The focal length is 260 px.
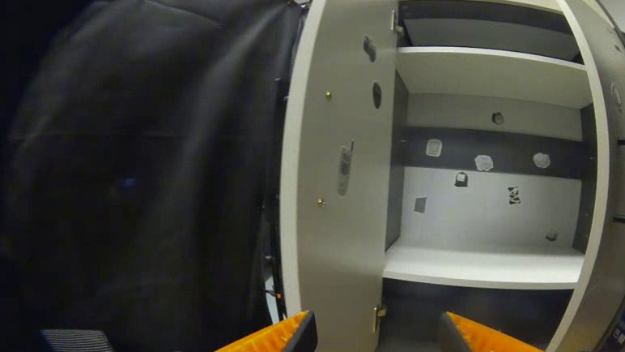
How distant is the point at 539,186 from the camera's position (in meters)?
0.439

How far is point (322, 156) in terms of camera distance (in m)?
0.201

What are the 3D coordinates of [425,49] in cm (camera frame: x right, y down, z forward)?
(18.6, -27.3, 39.2)

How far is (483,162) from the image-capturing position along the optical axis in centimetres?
51.9

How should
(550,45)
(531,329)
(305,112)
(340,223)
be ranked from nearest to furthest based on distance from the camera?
(305,112)
(340,223)
(531,329)
(550,45)

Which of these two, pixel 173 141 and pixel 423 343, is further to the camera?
pixel 173 141

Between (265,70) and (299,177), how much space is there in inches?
28.09

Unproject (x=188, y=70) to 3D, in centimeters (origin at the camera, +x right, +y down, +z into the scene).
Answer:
(-32.8, -29.9, 54.6)

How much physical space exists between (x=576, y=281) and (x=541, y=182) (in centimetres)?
31.8

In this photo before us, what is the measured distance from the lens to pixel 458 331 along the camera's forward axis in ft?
0.299

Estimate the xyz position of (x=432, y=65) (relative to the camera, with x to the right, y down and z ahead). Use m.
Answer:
(0.220, -0.260, 0.434)

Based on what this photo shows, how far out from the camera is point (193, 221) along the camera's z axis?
1.940 ft

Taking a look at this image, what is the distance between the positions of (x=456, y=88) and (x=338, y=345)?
627 millimetres

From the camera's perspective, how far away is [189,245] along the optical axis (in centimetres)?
57.3

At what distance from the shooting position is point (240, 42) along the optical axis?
658mm

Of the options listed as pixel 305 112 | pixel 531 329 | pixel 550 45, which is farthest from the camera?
pixel 550 45

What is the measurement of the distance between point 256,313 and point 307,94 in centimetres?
85.6

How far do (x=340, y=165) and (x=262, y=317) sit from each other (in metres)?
0.839

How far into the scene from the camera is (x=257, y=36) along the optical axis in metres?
0.704

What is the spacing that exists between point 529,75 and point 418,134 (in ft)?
1.068

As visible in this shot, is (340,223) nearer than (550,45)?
Yes

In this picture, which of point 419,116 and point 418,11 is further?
point 419,116

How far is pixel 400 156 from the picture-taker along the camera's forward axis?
0.557 metres
